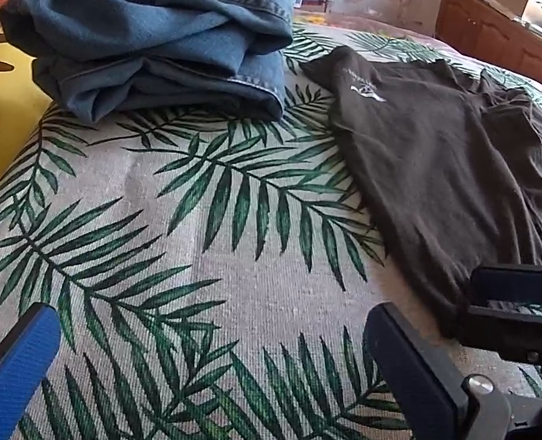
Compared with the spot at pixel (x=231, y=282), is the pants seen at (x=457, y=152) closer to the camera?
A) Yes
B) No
B
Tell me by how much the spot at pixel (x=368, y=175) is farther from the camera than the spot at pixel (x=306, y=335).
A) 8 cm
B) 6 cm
B
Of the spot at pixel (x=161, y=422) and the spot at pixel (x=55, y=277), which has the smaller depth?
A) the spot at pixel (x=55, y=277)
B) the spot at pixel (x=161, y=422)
B
